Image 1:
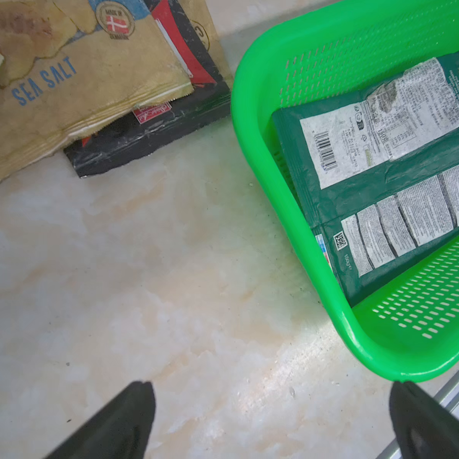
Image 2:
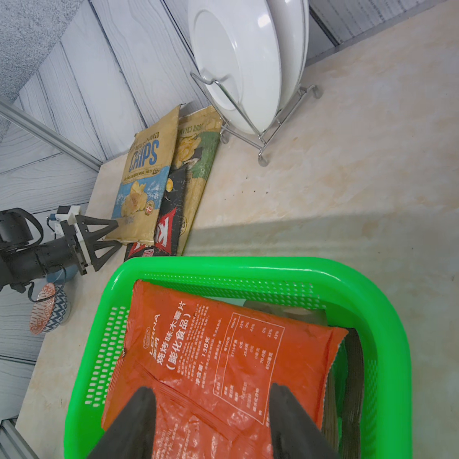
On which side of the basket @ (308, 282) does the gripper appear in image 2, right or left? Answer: Left.
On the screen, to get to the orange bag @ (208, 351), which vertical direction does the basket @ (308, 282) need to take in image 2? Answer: Down.
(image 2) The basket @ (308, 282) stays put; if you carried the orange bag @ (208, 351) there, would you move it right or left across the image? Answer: Right.
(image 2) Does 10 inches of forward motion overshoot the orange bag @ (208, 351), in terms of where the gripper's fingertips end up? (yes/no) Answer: Yes.
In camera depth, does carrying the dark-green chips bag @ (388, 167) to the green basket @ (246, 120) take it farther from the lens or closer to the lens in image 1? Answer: Closer.
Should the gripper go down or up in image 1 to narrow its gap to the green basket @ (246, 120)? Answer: Up.
